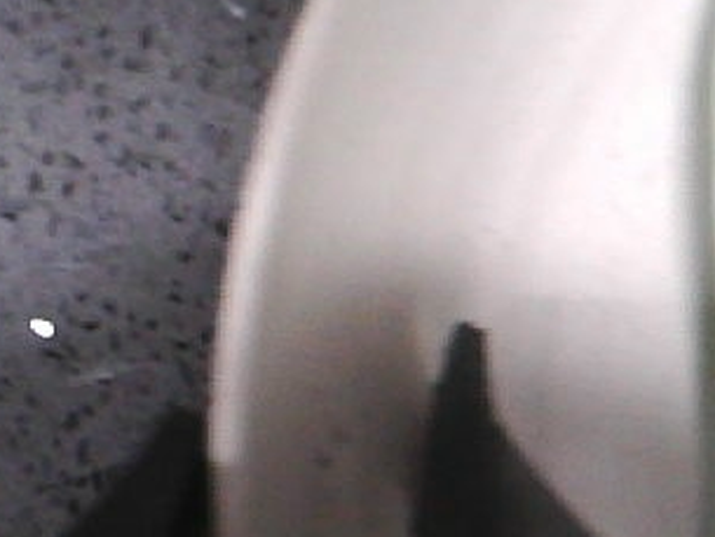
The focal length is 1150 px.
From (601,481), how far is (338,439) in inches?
1.42

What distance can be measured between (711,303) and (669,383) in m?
0.010

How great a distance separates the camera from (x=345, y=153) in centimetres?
11.3

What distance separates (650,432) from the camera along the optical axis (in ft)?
0.439

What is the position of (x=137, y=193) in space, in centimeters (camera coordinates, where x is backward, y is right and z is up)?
(-13.1, -2.5, 0.9)

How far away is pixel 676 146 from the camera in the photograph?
130 mm

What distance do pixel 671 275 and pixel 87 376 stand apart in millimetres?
68

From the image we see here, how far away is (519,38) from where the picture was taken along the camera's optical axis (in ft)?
0.397

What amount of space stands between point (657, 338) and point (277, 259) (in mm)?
49

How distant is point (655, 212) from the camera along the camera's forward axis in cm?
13.1

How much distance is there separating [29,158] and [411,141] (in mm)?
44

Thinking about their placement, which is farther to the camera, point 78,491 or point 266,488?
point 78,491

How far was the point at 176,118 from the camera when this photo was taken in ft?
0.429

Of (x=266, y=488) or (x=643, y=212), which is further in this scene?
(x=643, y=212)

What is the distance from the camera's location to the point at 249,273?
109 mm

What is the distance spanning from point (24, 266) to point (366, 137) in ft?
0.143

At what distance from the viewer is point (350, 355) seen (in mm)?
116

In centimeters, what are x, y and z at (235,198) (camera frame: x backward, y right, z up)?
(-13.2, -1.4, 0.8)

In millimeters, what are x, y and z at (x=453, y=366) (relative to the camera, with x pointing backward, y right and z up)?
(-117, 10, -10)

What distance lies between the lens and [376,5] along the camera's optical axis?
111 millimetres

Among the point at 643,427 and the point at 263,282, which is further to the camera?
the point at 643,427
